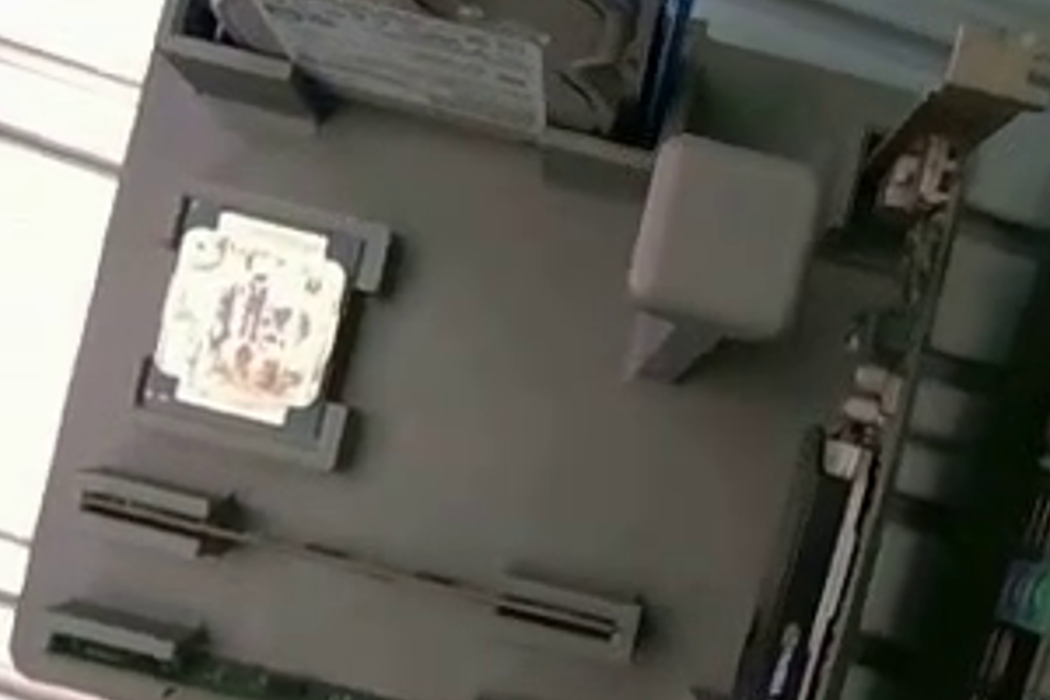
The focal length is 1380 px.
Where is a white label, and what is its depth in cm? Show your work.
Position in the image: (386, 54)
Opposite edges: (271, 27), (543, 91)
Size in the image = √((543 - 271)² + (91 - 27)²) = 279 px
Actual size ≈ 6.2 cm
Distance from the camera = focal length · actual size / size in the image = 1380 · 6.2 / 279 = 30.7 cm
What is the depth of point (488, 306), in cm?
36.0
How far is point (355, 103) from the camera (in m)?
0.36
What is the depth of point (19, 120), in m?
0.37
